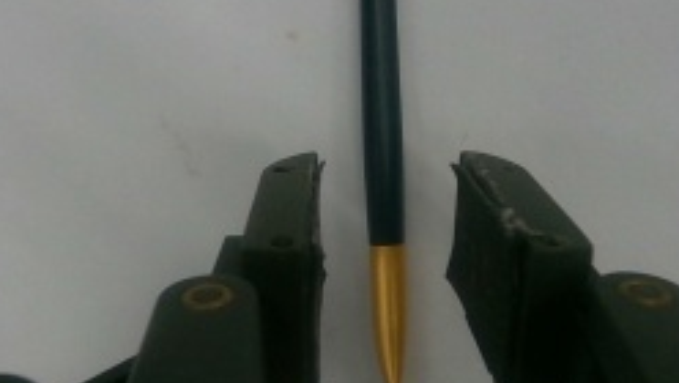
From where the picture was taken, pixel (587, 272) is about 75 mm away.
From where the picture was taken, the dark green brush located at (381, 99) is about 120 mm away.
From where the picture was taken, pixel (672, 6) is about 119 mm away.
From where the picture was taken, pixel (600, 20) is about 120 mm away.
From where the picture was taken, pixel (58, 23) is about 127 mm away.
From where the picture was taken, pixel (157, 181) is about 129 mm away.
